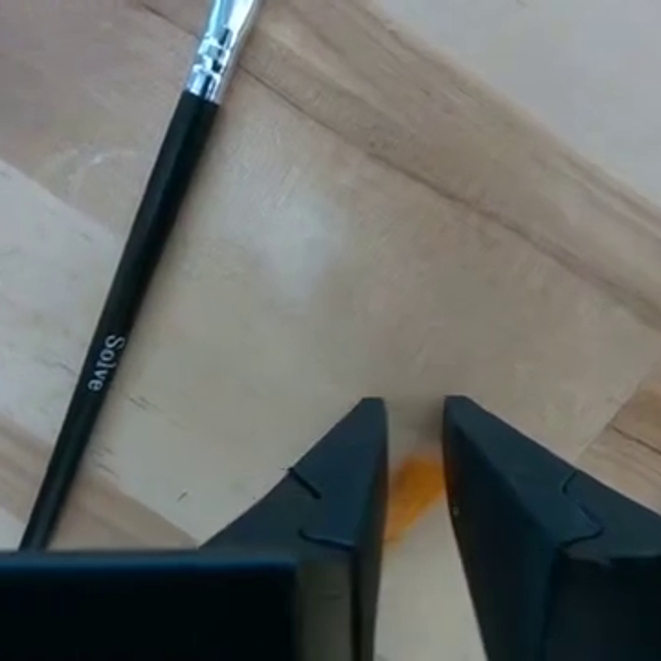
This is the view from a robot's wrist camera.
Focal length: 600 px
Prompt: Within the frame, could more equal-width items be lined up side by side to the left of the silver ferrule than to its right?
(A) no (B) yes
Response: (A) no

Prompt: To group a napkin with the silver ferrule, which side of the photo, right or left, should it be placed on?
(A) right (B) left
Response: (B) left

